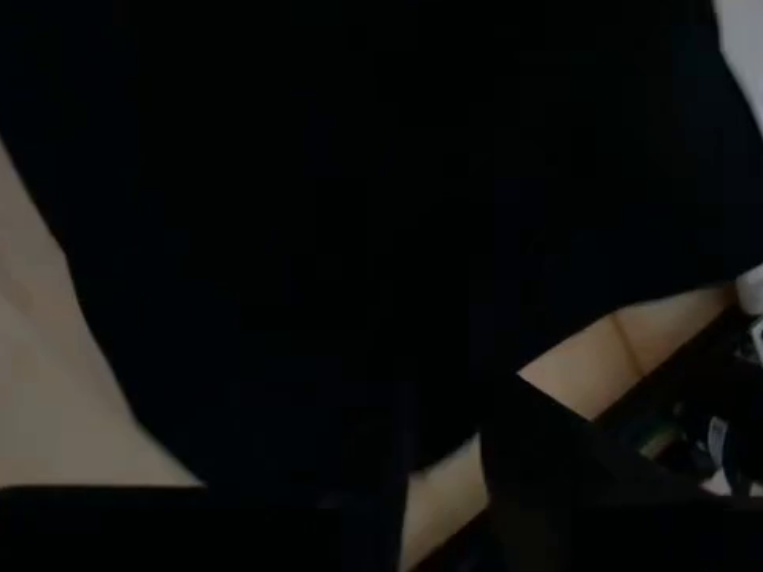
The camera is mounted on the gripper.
> Could you work out how far sideways the hand has to go to line up with the black cloth at 317,169? Reply in plain English.
Centering the tool tip on the black cloth at 317,169 calls for a sideways translation of 4.3cm left.
> How far above or below the gripper's pointing line is the black cloth at 317,169 in the wrist camera image? Reply in plain English.
Measured in the wrist cam image, the black cloth at 317,169's vertical distance from the end effector's aim line is 2.7cm up.
> Project the fingertip-to-black cloth at 317,169 vector onto the approach axis: how long is it? Reply in plain English.
Ignoring sideways offset, the black cloth at 317,169 is ahead of the fingertips along the approach axis by 12.1cm.
